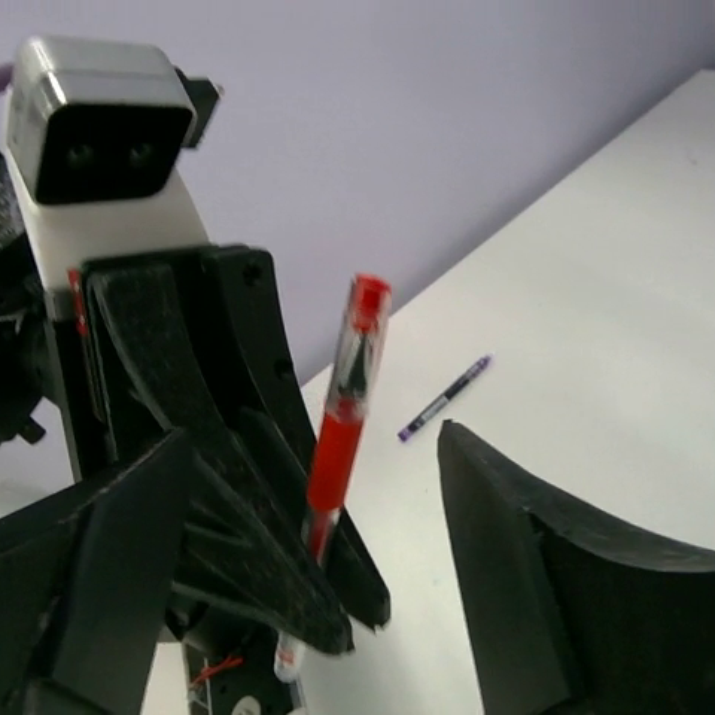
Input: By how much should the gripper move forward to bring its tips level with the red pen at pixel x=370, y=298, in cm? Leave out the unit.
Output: 0.8
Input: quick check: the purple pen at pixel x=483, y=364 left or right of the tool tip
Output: right
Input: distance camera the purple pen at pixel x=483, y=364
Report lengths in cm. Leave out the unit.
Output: 56.3
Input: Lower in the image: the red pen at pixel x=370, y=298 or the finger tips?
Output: the finger tips
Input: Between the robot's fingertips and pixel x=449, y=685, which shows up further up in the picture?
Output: the robot's fingertips
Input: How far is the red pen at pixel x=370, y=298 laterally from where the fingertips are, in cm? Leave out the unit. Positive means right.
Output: 1.3
